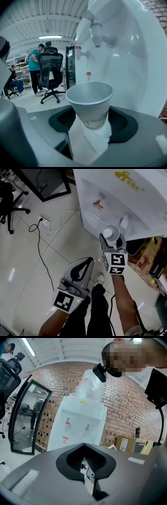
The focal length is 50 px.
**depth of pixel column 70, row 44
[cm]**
267.5cm

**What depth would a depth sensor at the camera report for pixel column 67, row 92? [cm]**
7.5cm

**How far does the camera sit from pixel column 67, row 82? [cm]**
87.9cm

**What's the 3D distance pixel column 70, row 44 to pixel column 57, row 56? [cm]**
265.7cm

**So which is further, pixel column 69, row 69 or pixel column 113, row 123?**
pixel column 69, row 69

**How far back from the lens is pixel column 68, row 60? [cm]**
79.0cm

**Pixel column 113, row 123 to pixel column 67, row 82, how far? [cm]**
89.1cm

